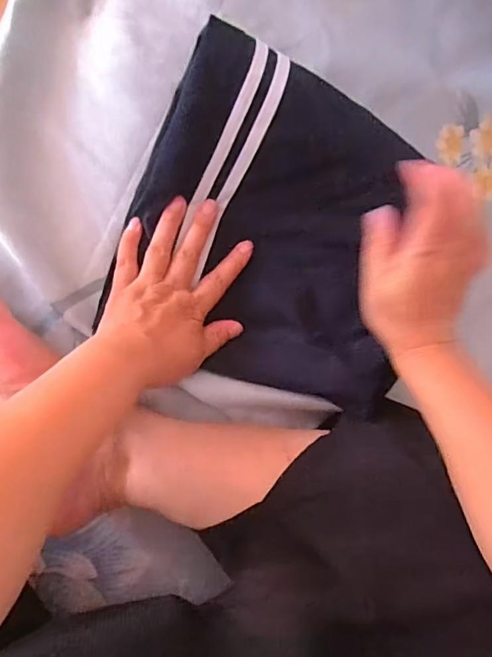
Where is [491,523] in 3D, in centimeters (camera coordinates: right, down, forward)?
(16.1, 12.8, 32.3)

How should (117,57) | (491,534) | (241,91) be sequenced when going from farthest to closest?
(117,57) → (241,91) → (491,534)

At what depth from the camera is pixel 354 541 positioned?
1.166 ft

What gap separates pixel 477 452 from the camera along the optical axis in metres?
0.335

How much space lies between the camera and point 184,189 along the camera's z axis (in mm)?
398

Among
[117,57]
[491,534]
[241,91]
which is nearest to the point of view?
[491,534]

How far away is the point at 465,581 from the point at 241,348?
0.241 meters

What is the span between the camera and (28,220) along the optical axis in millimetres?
391

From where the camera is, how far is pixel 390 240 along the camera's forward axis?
1.214ft

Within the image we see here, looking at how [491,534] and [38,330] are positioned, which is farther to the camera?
[38,330]

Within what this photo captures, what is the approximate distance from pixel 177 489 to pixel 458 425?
0.708 feet

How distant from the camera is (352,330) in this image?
42.1cm

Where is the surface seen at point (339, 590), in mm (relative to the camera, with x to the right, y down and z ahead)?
(65, 182, 342)

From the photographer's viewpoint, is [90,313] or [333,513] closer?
[333,513]

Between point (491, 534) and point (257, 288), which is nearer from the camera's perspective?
point (491, 534)

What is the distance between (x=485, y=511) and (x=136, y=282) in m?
0.302

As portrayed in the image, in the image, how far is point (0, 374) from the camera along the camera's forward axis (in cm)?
35.0

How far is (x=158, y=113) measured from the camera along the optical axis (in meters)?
0.411

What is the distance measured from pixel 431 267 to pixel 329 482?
0.579 ft

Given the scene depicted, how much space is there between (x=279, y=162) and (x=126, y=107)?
13.5 centimetres

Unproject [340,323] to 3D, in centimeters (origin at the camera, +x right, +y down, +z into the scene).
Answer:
(8.1, -0.4, 42.3)

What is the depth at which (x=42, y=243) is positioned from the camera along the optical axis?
1.302 ft

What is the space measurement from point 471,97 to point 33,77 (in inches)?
14.98
